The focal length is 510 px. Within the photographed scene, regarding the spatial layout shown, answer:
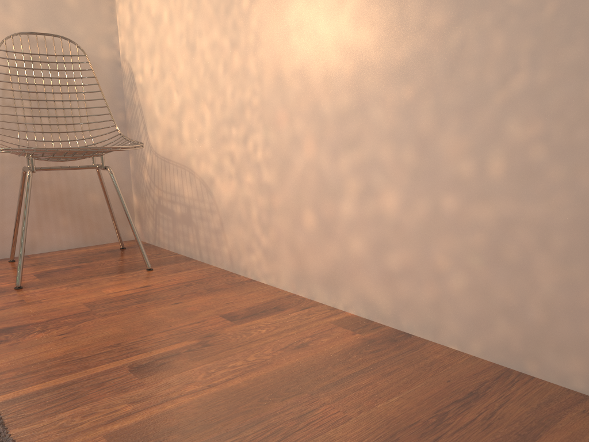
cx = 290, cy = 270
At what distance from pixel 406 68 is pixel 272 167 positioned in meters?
0.56

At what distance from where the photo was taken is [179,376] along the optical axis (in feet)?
3.58

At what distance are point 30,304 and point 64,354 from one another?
1.50 feet

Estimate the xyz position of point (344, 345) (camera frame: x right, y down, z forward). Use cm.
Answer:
(13, 18, 124)

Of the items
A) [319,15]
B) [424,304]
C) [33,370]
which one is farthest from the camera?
[319,15]

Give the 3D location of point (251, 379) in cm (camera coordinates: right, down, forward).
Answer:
(-8, 23, 108)

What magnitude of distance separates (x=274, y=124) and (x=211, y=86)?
1.23ft

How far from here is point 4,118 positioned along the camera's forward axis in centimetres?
206

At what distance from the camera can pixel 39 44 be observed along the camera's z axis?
209cm

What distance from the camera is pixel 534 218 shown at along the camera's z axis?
1018 millimetres

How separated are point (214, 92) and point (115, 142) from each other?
796 millimetres

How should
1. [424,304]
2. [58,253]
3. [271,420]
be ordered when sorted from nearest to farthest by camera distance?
[271,420] < [424,304] < [58,253]

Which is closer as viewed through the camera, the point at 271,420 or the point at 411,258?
the point at 271,420

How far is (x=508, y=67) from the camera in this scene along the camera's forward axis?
1005mm

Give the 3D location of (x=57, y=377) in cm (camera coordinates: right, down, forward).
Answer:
(-50, 23, 109)

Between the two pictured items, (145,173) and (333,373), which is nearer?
(333,373)

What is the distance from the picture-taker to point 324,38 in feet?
4.46

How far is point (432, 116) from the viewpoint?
115cm

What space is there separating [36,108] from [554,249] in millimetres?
1938

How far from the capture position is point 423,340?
1.27m

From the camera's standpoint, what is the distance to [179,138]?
6.68 feet

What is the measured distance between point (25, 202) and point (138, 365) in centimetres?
94

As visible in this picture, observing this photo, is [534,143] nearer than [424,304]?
Yes
